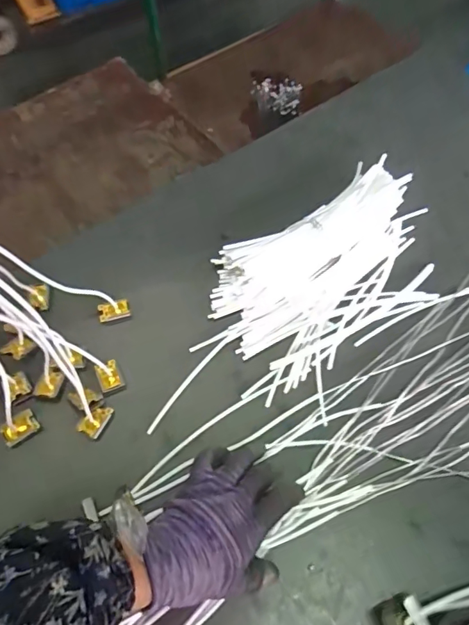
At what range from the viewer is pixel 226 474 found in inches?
17.04

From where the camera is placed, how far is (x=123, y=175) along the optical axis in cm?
156.0

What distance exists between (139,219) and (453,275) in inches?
15.81

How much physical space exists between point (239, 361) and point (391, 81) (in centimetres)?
48.9

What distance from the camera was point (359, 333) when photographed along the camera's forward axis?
0.541 meters

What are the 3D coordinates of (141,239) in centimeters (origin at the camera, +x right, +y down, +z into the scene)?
(-12.1, -9.4, 62.0)

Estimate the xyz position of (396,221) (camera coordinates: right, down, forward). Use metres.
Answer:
(0.208, -0.117, 0.616)

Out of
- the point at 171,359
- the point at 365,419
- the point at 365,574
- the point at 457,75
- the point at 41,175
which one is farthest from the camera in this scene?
the point at 41,175

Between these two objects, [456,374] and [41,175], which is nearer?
[456,374]

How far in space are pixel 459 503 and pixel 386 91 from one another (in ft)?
1.859

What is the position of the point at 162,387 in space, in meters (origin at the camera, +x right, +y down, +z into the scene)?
(-0.080, 0.084, 0.533)

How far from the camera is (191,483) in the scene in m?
0.433

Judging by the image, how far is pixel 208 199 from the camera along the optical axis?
2.061 ft

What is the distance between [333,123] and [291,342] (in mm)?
352

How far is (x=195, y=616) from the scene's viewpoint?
0.411 m

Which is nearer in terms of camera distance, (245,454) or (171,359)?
(245,454)

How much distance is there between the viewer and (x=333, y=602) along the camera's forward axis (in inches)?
16.81

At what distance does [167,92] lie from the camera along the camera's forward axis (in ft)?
5.461

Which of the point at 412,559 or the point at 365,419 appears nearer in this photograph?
the point at 412,559

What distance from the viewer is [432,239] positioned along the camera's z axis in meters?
0.609

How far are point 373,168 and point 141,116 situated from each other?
4.196 ft

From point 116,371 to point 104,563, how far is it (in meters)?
0.233

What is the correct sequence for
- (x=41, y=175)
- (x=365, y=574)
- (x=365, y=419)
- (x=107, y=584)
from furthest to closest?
1. (x=41, y=175)
2. (x=365, y=419)
3. (x=365, y=574)
4. (x=107, y=584)
